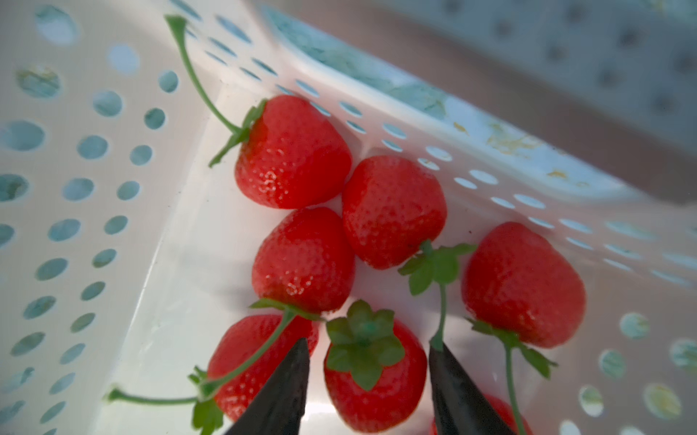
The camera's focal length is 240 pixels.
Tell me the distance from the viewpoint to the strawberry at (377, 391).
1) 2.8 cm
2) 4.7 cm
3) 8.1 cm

3) 8.1 cm

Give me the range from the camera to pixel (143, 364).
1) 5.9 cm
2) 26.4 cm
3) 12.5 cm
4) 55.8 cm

3) 12.5 cm

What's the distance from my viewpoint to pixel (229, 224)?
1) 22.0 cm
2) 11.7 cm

2) 11.7 cm

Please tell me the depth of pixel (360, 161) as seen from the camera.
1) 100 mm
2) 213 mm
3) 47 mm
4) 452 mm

1) 100 mm

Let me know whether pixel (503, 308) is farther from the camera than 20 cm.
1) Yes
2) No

2) No

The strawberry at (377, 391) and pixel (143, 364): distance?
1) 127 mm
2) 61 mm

1) 127 mm

